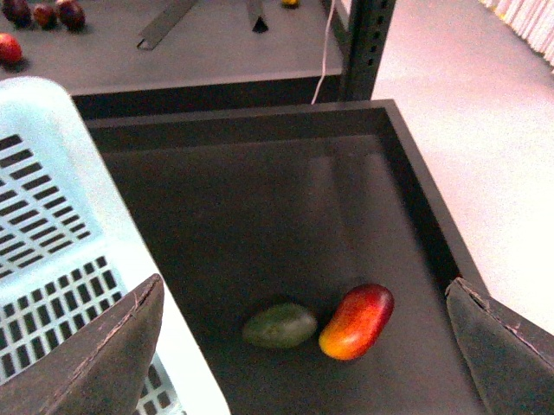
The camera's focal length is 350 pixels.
fingertips → the red fruit seen at (x=362, y=315) - 38.2 centimeters
